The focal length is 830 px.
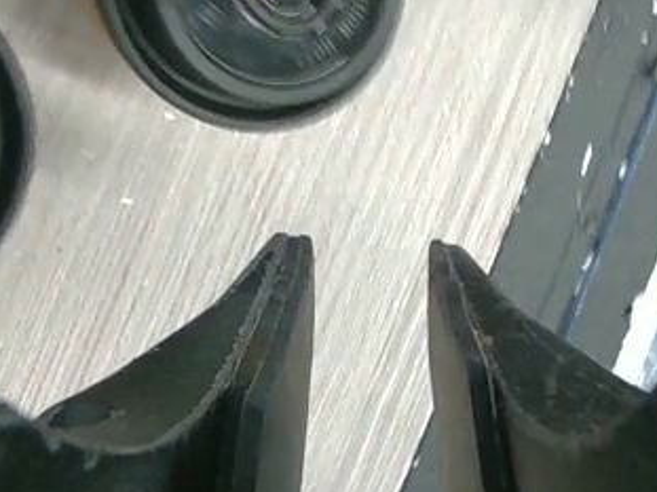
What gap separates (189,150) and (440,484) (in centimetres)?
21.0

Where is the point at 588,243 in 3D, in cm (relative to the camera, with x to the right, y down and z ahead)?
(13.5, -0.1, 42.4)

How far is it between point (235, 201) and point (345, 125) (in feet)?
0.184

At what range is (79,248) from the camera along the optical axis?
309 mm

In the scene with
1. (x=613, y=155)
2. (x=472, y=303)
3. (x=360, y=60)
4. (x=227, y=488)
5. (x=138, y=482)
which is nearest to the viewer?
(x=138, y=482)

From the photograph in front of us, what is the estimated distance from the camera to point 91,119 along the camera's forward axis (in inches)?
11.77

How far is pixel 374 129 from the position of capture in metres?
0.352

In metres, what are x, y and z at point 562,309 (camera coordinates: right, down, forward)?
(0.122, 0.032, 0.428)

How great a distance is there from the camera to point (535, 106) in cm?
38.8

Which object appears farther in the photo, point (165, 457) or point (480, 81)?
point (480, 81)

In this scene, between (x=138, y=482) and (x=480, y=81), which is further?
(x=480, y=81)

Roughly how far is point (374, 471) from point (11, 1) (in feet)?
0.838

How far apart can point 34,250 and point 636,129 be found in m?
0.297

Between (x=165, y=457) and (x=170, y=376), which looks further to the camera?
(x=170, y=376)

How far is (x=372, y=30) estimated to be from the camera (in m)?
0.227

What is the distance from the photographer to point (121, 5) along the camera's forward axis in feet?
0.659

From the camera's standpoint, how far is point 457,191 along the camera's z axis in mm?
379

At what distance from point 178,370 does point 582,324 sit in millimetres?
374

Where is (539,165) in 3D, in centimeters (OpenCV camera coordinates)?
(10.3, -3.9, 39.8)

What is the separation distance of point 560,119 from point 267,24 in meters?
0.227

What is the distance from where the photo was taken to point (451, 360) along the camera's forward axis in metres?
0.102

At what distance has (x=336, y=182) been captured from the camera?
35.0cm

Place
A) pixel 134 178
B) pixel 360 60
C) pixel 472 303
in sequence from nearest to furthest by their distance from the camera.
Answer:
pixel 472 303, pixel 360 60, pixel 134 178
